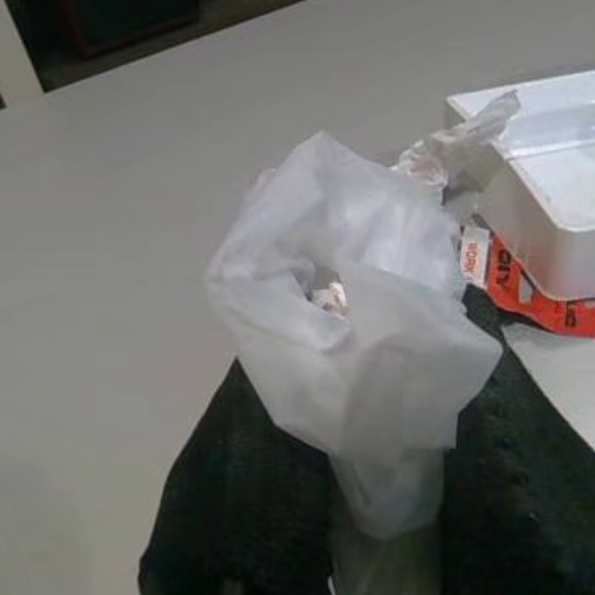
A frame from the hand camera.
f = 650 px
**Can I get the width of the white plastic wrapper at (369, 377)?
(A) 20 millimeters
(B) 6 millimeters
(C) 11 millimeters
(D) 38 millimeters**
D

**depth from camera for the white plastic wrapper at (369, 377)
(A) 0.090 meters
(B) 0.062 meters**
B

